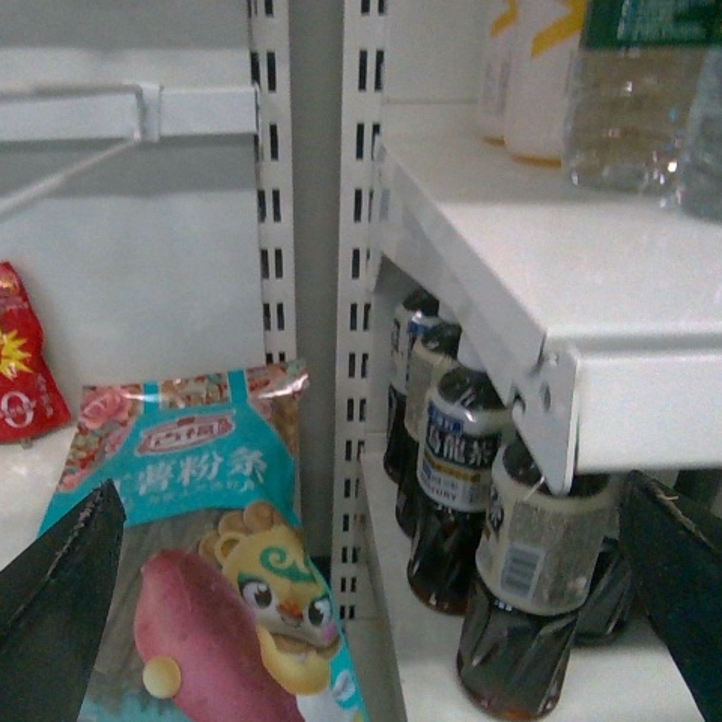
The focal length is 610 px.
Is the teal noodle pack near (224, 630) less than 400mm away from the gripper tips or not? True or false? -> True
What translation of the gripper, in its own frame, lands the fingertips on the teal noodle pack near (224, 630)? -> Left 55mm, then down 203mm, then forward 127mm
